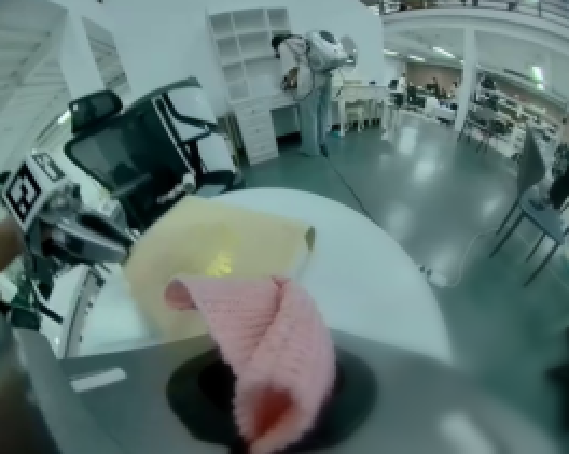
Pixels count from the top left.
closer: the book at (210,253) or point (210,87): the book at (210,253)
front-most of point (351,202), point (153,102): point (153,102)
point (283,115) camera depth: 2.44 m
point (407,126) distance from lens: 2.81 m
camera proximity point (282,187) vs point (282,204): point (282,204)
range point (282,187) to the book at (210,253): 1.56 m
